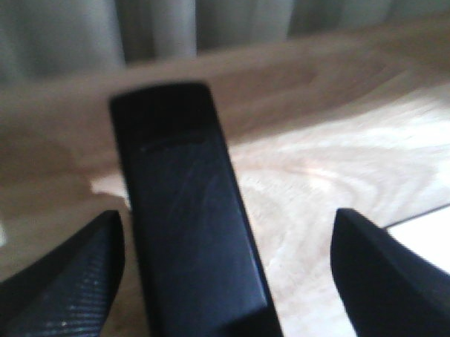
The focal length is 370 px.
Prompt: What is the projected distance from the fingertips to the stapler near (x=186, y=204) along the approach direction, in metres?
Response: The gripper's remaining advance to be level with the stapler near (x=186, y=204) is 0.009 metres.

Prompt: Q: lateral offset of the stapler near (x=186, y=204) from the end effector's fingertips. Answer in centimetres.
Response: Measured left/right from the fingertips, the stapler near (x=186, y=204) sits 1.5 centimetres left.

